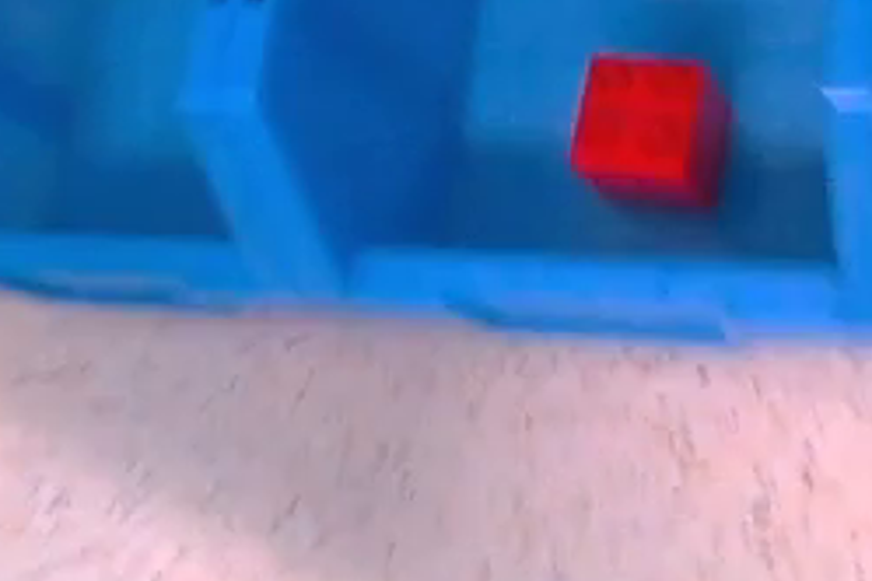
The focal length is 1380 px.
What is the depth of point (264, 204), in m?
0.341
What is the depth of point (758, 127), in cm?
38.7
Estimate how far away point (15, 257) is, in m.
0.403
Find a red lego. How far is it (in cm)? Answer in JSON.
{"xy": [653, 113], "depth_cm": 35.8}
